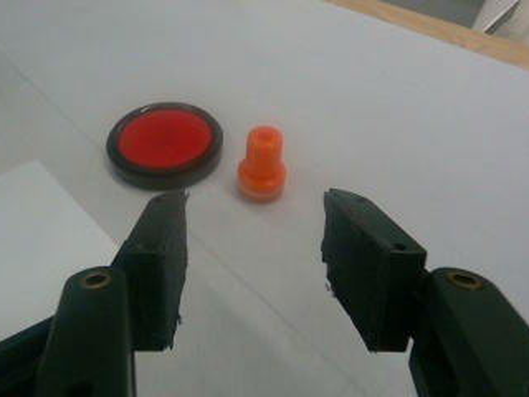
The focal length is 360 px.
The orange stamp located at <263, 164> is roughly twenty-two millimetres across.
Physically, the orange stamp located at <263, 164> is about forty millimetres in length.
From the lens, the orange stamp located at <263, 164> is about one hundred eighty millimetres away.
